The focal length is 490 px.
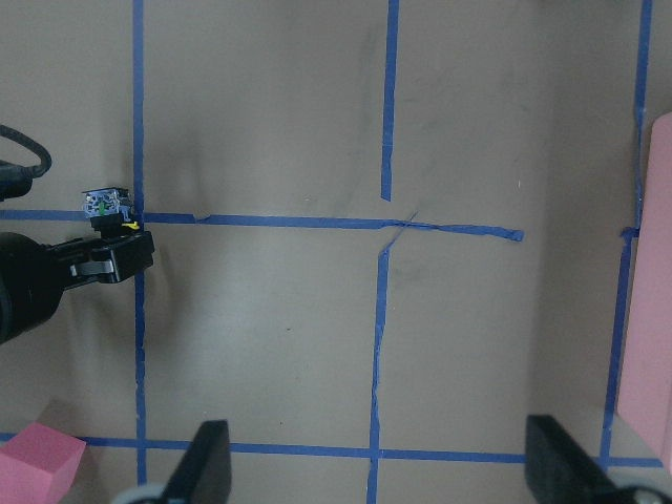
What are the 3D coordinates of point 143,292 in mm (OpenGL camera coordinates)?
(-195, -39, -490)

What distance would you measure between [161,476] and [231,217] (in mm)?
284

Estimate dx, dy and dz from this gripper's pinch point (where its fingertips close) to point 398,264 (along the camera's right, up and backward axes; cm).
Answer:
(4.8, 4.8, -32.1)

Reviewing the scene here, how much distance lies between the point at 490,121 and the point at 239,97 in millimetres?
240

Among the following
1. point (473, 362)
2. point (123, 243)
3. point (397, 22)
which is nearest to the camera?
point (123, 243)

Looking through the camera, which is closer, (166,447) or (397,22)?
(397,22)

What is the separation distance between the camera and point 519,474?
50.3 cm

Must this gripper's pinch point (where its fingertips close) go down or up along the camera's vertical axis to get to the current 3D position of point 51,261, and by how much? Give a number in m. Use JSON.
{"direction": "up", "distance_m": 0.052}

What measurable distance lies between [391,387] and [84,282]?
300 mm

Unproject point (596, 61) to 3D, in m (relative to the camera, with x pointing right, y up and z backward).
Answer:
(0.244, 0.181, -0.456)

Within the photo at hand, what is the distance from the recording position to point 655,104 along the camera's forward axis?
0.459 meters

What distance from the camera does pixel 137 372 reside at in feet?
1.641

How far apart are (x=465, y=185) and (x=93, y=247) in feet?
1.094

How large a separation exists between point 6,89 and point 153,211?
0.601 ft

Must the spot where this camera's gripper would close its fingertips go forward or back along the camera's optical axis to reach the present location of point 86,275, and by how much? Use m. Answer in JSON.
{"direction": "forward", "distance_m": 0.212}

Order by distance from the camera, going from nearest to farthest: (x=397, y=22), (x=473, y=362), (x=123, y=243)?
(x=123, y=243)
(x=397, y=22)
(x=473, y=362)

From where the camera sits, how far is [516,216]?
18.66 inches

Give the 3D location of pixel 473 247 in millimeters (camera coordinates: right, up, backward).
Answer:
(133, 6, -478)

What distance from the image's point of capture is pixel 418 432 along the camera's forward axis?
1.641 feet

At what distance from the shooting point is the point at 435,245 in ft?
1.570

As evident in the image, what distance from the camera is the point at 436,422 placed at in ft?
1.636

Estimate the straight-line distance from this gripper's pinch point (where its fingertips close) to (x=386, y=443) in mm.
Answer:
371

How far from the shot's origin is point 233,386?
0.499m

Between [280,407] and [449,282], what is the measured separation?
0.702 feet

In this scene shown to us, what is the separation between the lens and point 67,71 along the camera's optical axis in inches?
18.37

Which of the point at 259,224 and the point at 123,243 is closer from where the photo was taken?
the point at 123,243
